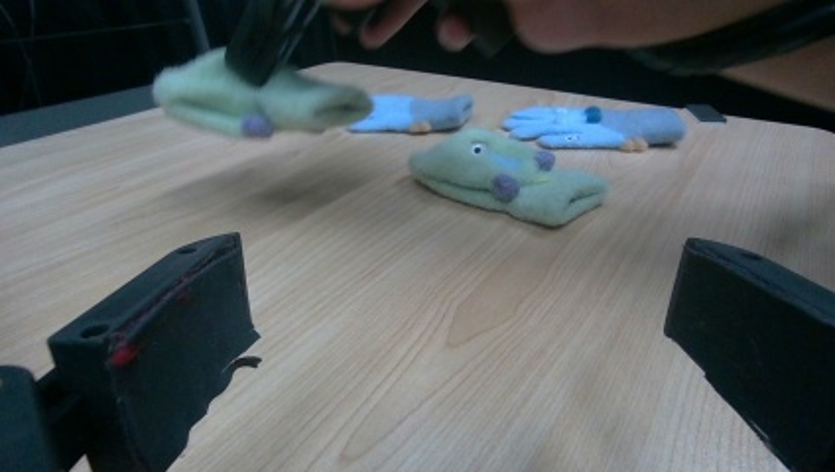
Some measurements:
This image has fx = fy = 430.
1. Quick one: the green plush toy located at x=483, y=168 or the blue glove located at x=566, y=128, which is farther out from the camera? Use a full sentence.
Of the pair the blue glove located at x=566, y=128 and the green plush toy located at x=483, y=168, the one farther out is the blue glove.
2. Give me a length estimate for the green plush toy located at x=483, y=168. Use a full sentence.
The physical length of the green plush toy located at x=483, y=168 comes to roughly 11.2 cm.
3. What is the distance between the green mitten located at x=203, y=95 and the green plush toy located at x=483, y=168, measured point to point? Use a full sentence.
The distance separating the green mitten located at x=203, y=95 and the green plush toy located at x=483, y=168 is roughly 16.4 cm.
